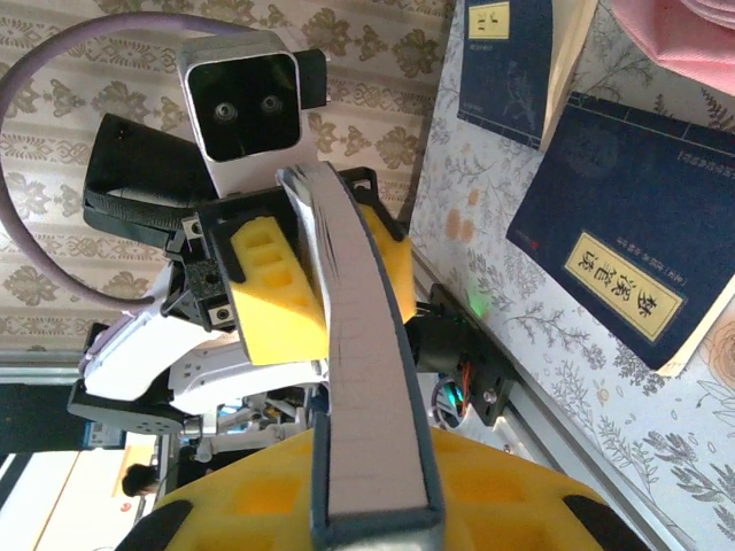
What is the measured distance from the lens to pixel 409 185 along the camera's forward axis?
75.7cm

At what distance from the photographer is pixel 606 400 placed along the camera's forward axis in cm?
31.0

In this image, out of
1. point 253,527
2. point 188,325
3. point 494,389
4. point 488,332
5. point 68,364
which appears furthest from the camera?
point 68,364

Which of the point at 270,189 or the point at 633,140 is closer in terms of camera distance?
the point at 270,189

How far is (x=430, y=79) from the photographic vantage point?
2.276 feet

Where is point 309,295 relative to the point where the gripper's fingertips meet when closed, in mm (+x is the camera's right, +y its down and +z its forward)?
(-22, -29, 60)

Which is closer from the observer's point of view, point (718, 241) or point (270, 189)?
point (270, 189)

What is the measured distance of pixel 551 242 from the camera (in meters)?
0.355

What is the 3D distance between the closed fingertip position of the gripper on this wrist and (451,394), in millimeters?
447

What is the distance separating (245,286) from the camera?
153 millimetres

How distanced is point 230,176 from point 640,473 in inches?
11.78

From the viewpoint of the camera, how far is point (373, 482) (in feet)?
0.208

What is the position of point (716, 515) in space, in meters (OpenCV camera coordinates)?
(0.183, 0.128, 0.235)

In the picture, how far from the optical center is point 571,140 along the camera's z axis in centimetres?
34.6

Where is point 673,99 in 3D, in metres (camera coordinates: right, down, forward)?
(0.187, -0.109, 0.273)

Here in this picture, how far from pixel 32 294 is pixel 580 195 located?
2.539 feet

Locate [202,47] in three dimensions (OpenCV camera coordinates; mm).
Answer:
(-63, -85, 167)

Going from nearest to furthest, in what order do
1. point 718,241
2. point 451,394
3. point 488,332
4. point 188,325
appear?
1. point 718,241
2. point 188,325
3. point 488,332
4. point 451,394

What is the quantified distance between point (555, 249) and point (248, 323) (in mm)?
272

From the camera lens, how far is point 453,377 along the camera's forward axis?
503 mm

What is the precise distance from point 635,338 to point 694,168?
0.104m

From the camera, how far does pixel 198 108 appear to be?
17.1 centimetres

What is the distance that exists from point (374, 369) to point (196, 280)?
14.9 cm

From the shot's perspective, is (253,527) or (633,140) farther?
(633,140)

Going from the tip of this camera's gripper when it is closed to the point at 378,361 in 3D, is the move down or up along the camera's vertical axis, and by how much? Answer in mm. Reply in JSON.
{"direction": "up", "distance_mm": 20}

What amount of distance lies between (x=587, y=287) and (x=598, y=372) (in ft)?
0.202

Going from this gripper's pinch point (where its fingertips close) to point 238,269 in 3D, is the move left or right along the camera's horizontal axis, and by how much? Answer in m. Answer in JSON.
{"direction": "left", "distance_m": 0.048}
